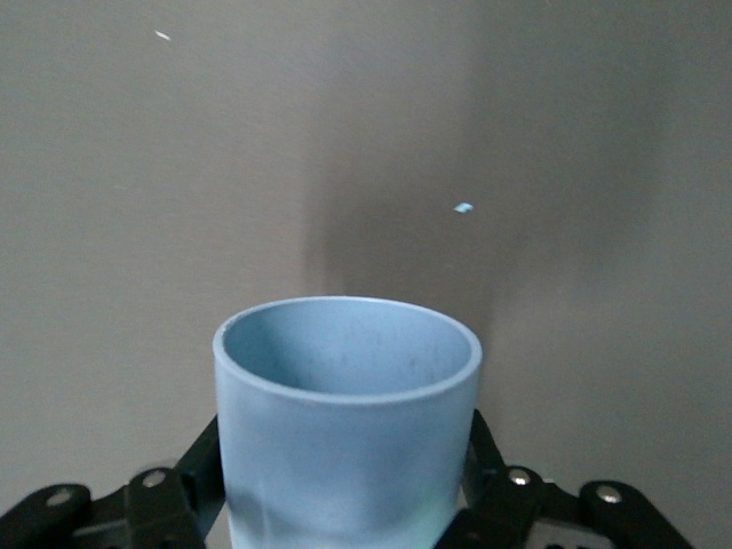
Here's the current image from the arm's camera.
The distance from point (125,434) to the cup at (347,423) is 19 centimeters.
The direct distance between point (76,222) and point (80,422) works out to 10 centimeters.
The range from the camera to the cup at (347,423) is 9 centimeters.
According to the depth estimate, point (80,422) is 23 centimeters from the camera.
